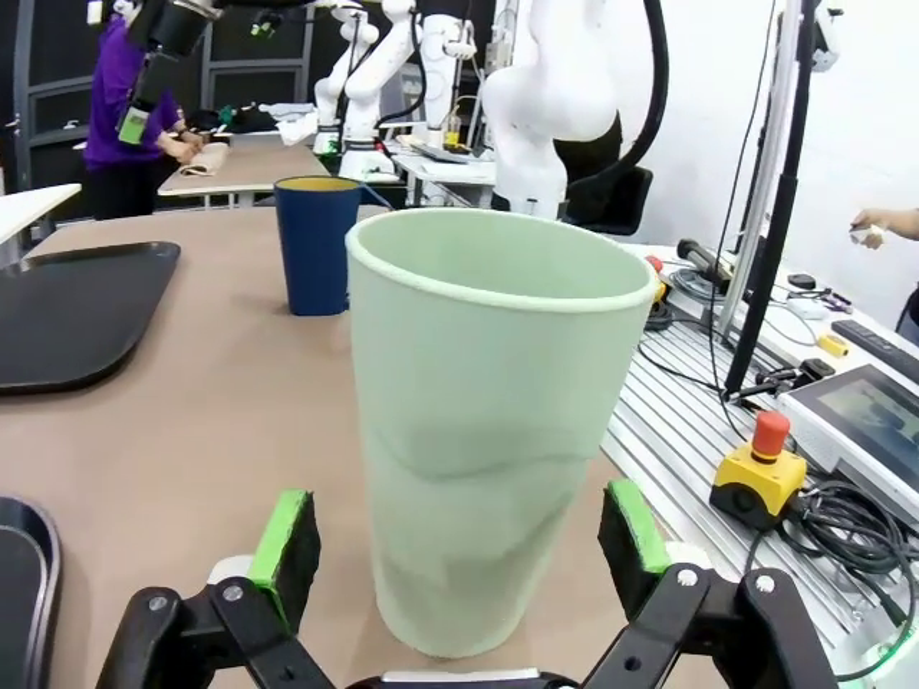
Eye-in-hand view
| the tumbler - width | 7.0cm. |
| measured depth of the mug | 41.9cm. |
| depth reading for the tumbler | 12.1cm. |
